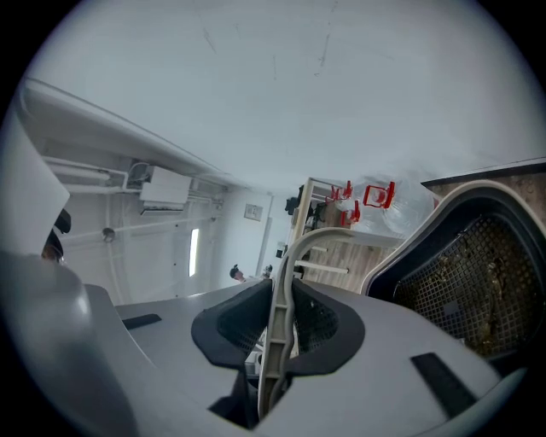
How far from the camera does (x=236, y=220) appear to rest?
3.40 meters

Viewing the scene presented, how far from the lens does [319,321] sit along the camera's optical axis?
0.210ft

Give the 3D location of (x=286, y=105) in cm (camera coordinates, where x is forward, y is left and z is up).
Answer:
(37.4, -3.5, 39.0)

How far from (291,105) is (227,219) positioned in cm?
338.7

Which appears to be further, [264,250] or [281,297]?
[264,250]

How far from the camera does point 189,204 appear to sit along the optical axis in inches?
98.41

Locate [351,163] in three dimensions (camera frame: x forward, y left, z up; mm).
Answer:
(646, -431, 298)

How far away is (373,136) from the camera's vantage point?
0.37 m

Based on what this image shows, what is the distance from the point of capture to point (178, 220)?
228.7 cm

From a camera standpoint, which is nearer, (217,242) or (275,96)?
(275,96)

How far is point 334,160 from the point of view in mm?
697

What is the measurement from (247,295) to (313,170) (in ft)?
3.35

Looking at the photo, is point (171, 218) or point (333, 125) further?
point (171, 218)

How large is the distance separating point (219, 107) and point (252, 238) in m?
3.14

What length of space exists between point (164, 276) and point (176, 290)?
58.4 cm

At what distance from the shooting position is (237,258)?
3.35 metres

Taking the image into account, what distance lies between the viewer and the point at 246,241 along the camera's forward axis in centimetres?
336.3

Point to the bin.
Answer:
(465, 269)
